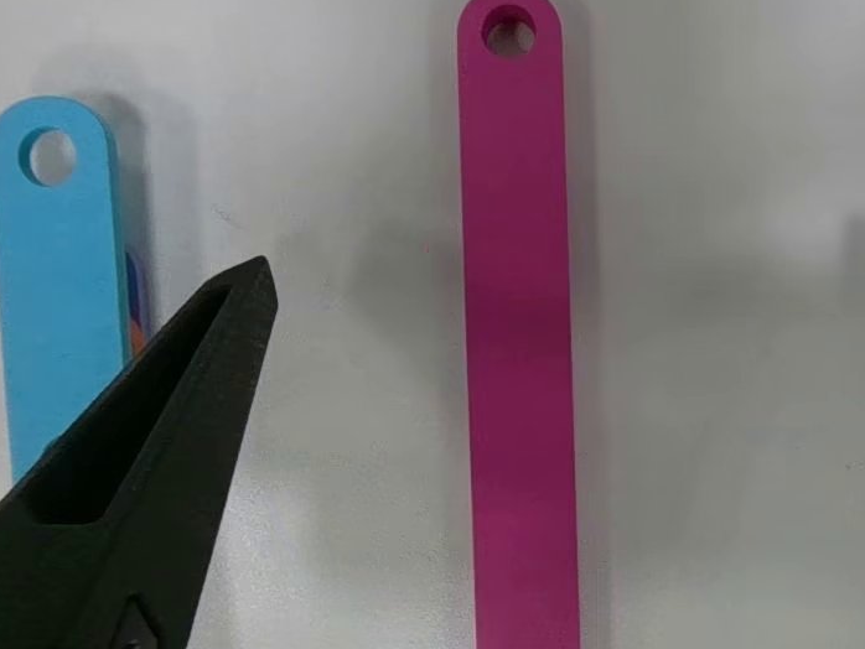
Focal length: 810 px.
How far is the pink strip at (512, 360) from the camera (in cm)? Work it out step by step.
Physical size ≈ 1.7 cm
Endpoints: (468, 362), (571, 359)
Size in pixels = √((571 − 468)² + (362 − 359)²) = 103 px
Depth = focal length × physical size ÷ size in pixels = 810 × 1.7 ÷ 103 = 13.4 cm
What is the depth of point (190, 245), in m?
0.142
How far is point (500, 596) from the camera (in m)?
0.136
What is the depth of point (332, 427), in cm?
14.2
